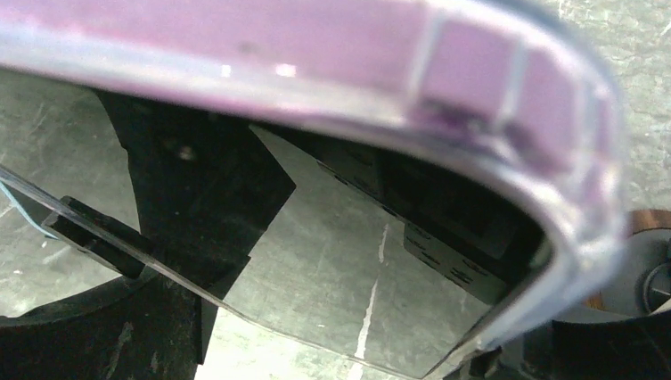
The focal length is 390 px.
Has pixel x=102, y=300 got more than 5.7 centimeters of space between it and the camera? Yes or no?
Yes.

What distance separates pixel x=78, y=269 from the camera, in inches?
8.9 inches.

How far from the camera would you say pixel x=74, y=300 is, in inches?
3.3 inches.

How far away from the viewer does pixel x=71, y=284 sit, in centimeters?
22.4 centimeters.

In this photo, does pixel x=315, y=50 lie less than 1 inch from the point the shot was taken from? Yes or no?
No.

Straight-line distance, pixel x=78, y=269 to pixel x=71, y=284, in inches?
0.3 inches.

